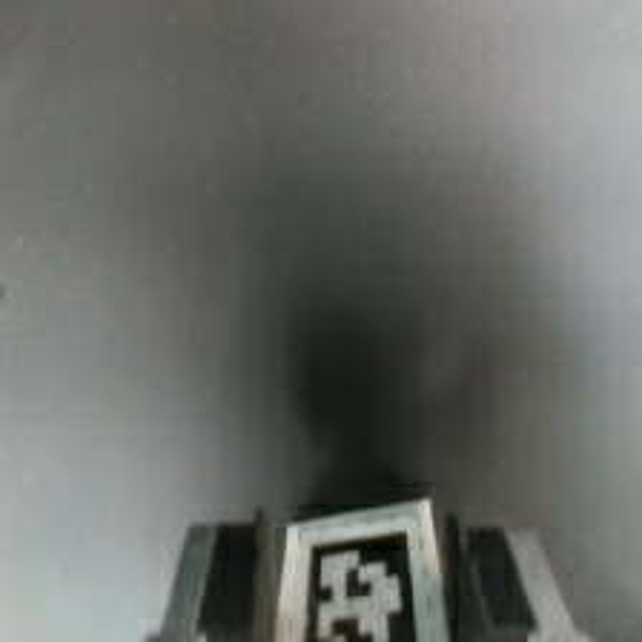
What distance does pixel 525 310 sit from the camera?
8.7 centimetres

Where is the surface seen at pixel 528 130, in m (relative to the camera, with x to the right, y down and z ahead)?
(0.036, -0.019, 0.081)

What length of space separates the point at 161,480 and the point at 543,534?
82 mm

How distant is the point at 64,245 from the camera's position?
0.09 metres

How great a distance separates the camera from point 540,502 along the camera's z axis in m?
0.10

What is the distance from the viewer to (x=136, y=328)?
91mm

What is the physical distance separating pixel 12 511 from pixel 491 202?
10.9cm

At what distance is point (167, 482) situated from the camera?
98 mm

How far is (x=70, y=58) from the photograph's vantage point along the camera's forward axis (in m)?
0.08

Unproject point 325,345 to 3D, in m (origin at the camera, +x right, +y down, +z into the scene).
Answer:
(0.000, 0.003, 0.090)

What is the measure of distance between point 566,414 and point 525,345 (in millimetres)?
12

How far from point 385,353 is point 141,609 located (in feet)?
0.22

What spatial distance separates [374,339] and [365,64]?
0.03 meters

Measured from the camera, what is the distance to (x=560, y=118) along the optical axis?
8.0cm

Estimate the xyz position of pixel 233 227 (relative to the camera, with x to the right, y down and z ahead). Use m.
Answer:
(-0.018, -0.009, 0.086)

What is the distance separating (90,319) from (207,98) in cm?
3.6

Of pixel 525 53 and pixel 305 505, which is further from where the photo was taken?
pixel 305 505

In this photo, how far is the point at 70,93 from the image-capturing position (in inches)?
3.25

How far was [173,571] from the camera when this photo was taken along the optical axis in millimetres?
103
